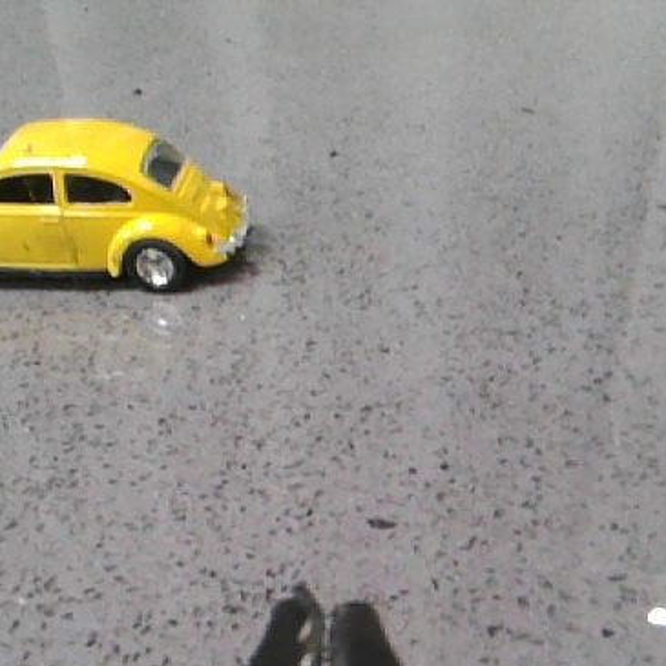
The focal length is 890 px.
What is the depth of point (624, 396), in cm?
22.2
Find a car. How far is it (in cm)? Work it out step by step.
Location: (84, 196)
Endpoints: (66, 270), (67, 118)
Span in pixels = sqrt((67 - 66)**2 + (270 - 118)**2) = 152 px
Real span ~ 4.8 cm
Distance = focal length * real span / span in pixels = 890 * 4.8 / 152 = 28.1 cm
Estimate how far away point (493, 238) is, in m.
0.29
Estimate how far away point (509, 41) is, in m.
0.46
